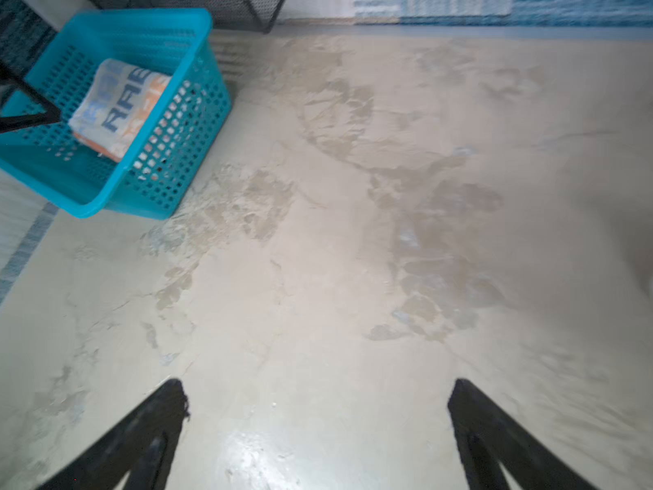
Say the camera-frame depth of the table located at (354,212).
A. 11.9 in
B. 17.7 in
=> A.
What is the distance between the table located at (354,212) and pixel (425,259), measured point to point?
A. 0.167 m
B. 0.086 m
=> B.
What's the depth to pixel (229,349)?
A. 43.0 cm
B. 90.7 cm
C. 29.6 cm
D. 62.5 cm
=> C.
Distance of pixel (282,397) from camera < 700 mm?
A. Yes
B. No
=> A.
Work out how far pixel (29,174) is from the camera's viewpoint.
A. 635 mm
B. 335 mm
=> B.
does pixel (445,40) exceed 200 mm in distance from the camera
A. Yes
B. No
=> A.
